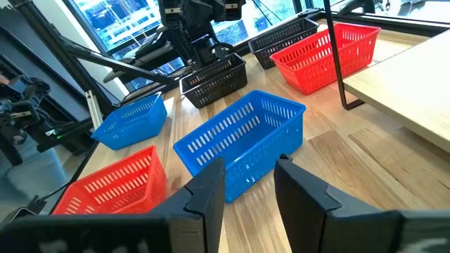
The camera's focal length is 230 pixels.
Moving forward 270 mm along where it's aimed, does the hand stay short of the red basket located at <306, 53>? Reply YES or NO.

YES.

What distance along the pointing axis separates the jaws from the blue basket located at <254, 132>? Measure in mm.

248

In the robot's wrist image, does the tool tip move up or down to aim at the red basket located at <306, 53>?

up

In this wrist-cam shot, is the blue basket located at <254, 132> right of the fingers? Reply YES or NO.

YES.

Sideways move to line up with the red basket located at <306, 53>, please. Measure in mm.

right: 146

